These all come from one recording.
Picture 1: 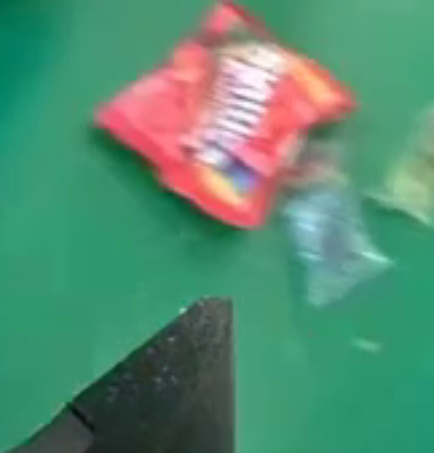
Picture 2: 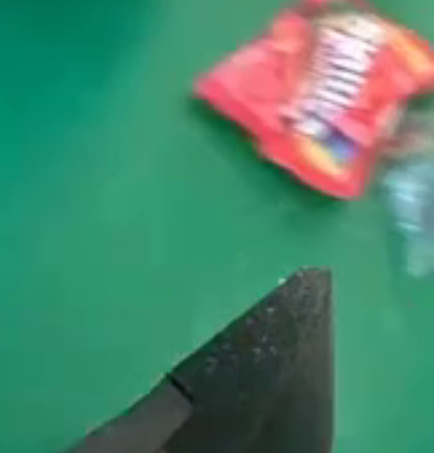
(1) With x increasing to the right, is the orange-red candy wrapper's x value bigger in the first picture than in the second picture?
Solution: No
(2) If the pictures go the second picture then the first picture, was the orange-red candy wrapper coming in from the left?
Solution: No
